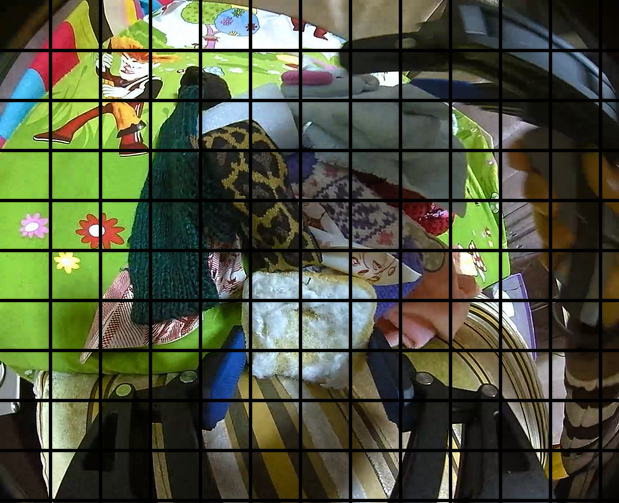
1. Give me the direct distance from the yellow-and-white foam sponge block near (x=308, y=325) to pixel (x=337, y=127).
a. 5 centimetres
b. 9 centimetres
b
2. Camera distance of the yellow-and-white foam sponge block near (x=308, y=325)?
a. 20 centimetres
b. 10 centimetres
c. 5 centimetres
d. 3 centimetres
b
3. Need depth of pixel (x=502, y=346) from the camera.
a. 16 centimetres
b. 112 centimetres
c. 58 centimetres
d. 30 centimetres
a
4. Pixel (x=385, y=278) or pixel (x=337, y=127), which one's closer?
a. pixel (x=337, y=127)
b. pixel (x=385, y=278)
a
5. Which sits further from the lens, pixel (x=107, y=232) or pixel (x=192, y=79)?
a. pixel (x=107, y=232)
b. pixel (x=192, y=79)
b
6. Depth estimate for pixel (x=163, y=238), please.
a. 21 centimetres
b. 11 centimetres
b
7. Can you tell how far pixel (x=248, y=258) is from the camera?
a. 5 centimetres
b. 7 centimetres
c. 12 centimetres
c
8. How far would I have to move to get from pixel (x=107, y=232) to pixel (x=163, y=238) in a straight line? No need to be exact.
5 centimetres
